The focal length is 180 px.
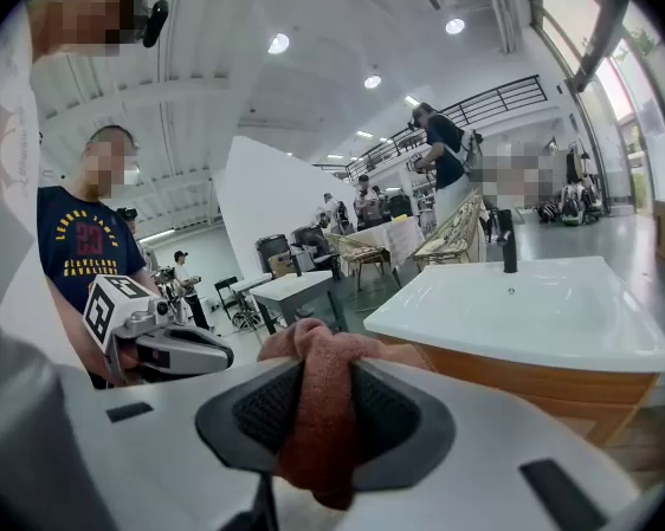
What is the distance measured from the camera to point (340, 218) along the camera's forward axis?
4148 millimetres

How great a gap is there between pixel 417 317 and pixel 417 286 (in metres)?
0.183

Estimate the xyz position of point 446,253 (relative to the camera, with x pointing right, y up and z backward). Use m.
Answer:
(0.546, 0.061, -0.783)

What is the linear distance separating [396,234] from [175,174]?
374.5cm

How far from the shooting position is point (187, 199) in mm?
3420

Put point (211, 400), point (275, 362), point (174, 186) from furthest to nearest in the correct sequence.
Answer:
point (174, 186)
point (275, 362)
point (211, 400)

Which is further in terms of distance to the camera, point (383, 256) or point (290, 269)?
point (290, 269)

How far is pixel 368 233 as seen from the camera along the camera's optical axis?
1.673 m

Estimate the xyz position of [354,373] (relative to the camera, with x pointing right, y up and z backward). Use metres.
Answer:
(0.013, -0.064, -0.096)

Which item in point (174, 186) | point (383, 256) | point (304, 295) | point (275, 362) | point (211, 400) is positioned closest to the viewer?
point (211, 400)

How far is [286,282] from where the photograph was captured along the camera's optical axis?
1374 millimetres

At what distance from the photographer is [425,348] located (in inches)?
12.45

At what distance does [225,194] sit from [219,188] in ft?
0.515

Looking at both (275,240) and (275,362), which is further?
(275,240)

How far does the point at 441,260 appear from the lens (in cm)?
83.5

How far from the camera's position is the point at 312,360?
3.98 inches

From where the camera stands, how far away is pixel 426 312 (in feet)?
1.273

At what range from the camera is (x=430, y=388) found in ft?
0.202

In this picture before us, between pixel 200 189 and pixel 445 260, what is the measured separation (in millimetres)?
4604

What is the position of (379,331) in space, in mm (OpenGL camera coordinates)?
(112, -156, -403)

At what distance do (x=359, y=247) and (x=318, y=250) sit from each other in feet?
4.681

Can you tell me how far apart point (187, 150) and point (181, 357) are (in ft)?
10.937

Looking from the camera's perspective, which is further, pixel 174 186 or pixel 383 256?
pixel 174 186
